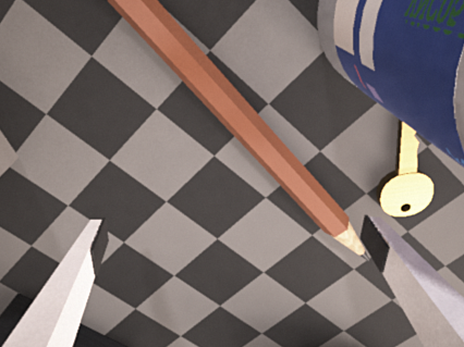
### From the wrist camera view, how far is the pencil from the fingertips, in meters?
roughly 0.05 meters

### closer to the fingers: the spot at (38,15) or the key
the key

